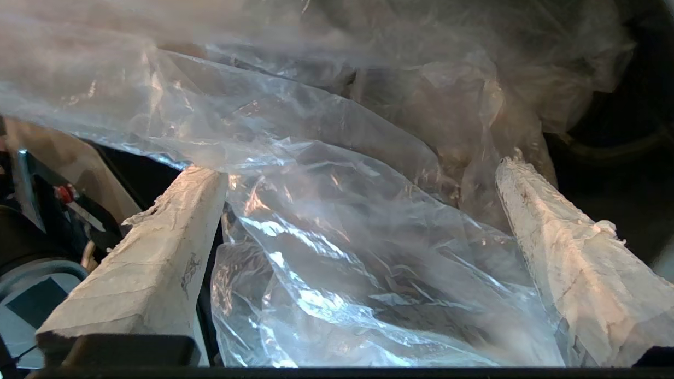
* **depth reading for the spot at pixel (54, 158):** 482 millimeters
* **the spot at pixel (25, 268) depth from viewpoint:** 421 millimeters
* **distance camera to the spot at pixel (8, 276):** 410 millimeters
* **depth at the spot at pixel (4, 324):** 409 millimeters
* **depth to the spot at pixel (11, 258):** 431 millimeters
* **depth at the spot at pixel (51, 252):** 459 millimeters
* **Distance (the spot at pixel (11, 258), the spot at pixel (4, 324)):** 78 millimeters
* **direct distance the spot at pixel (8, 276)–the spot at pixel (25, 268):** 16 millimeters
